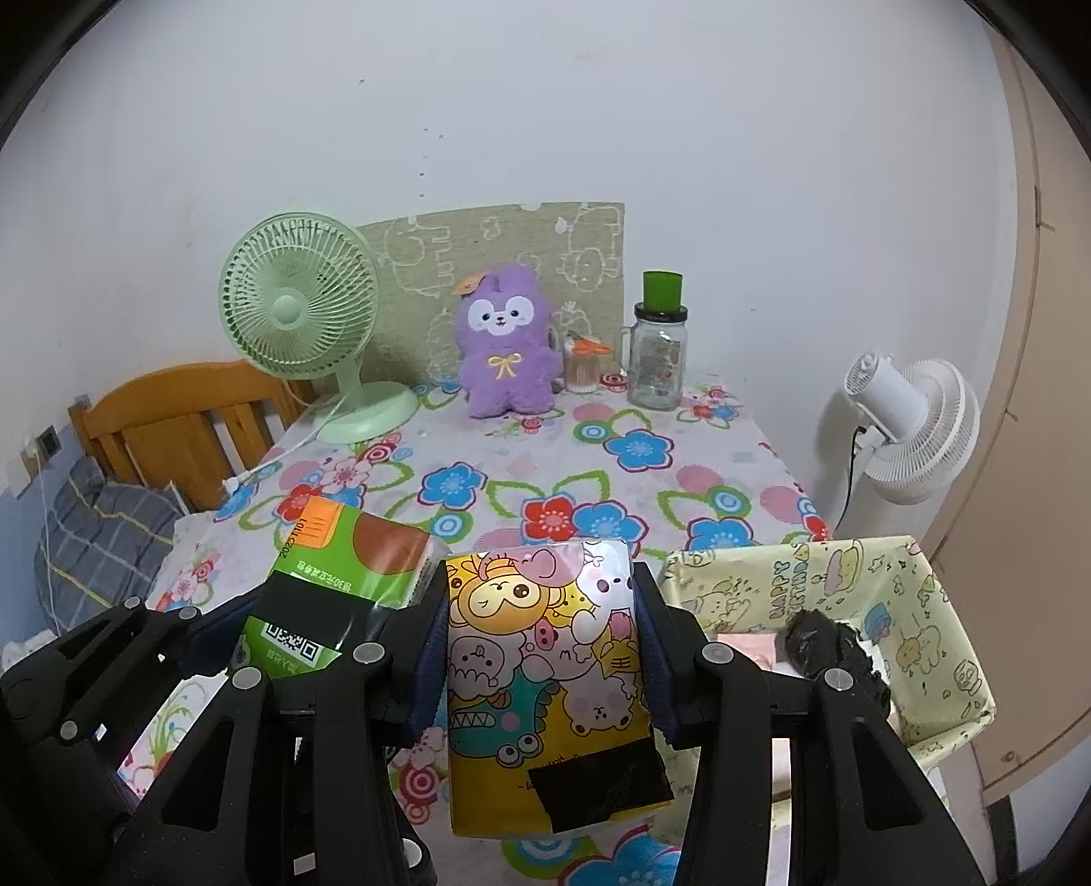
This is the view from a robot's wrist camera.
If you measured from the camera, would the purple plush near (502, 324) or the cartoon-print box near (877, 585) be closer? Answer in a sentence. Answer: The cartoon-print box is the nearer one.
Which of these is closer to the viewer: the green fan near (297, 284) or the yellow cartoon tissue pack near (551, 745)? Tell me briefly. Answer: Closer: the yellow cartoon tissue pack
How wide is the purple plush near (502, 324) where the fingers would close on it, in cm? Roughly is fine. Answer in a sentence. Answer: My estimate is 12 centimeters.
